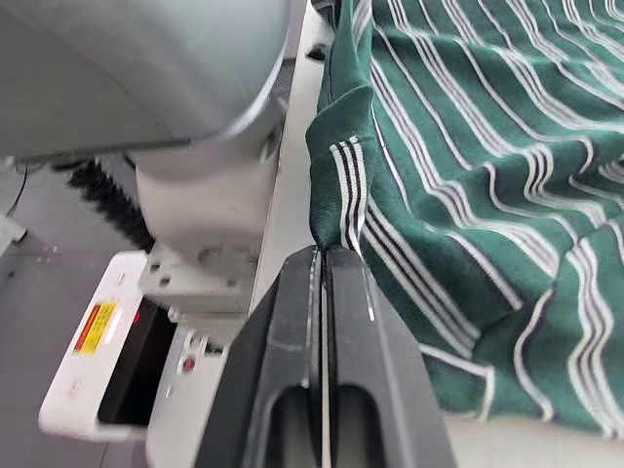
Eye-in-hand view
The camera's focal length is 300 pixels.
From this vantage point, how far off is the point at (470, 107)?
16.1 cm
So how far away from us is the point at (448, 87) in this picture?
16.9 cm
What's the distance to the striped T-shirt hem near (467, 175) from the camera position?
14.0 cm
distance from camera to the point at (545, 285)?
11.1 cm
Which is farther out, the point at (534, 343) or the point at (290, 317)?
the point at (534, 343)
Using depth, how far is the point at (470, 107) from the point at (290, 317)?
16.1 cm
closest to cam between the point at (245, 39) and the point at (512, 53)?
the point at (245, 39)
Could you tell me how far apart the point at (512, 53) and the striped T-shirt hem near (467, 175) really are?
10.3 cm
